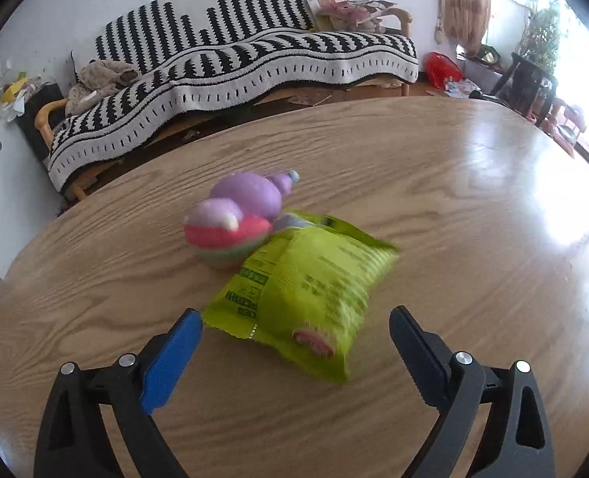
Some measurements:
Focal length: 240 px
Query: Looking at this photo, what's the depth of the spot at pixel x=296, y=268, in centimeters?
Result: ~10.7 centimeters
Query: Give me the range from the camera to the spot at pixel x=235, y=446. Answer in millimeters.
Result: ~88 millimeters
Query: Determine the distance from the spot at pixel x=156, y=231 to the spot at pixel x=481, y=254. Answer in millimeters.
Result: ~261 millimeters
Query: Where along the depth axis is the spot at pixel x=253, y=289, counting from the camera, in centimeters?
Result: ~10.6 centimeters
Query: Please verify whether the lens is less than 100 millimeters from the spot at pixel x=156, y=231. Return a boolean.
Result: False
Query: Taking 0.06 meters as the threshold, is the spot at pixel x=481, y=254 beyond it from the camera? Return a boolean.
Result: True
